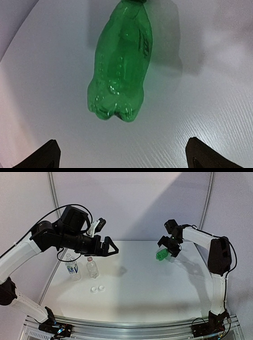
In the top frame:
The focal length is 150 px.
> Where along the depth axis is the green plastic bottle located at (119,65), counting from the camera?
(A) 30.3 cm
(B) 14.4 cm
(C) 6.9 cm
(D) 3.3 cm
(B) 14.4 cm
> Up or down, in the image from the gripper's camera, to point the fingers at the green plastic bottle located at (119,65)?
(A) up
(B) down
(A) up
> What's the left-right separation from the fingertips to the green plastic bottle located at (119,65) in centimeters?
left by 0.2 cm
